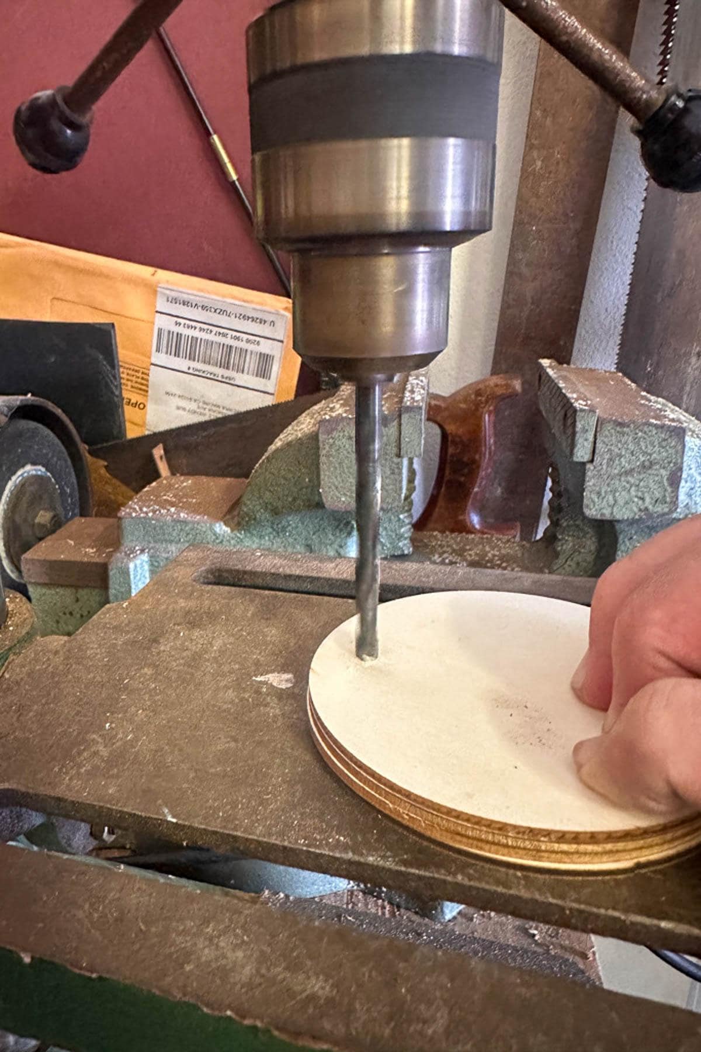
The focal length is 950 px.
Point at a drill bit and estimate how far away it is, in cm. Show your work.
Location: (368, 515)
Opposite edges: (365, 660), (368, 382)
Apparent span = sqrt((368 - 365)^2 + (660 - 382)^2) = 278 px
Actual span ≈ 7.1 cm
Distance = focal length * actual span / apparent span = 950 * 7.1 / 278 = 24.3 cm
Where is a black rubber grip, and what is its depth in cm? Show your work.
Location: (376, 101)
Opposite edges: (250, 110), (498, 90)
Apparent span = sqrt((498 - 250)^2 + (110 - 90)^2) = 249 px
Actual span ≈ 5.0 cm
Distance = focal length * actual span / apparent span = 950 * 5.0 / 249 = 19.1 cm
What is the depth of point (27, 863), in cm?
22.4
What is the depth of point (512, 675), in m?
0.26
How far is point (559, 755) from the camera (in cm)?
23.5
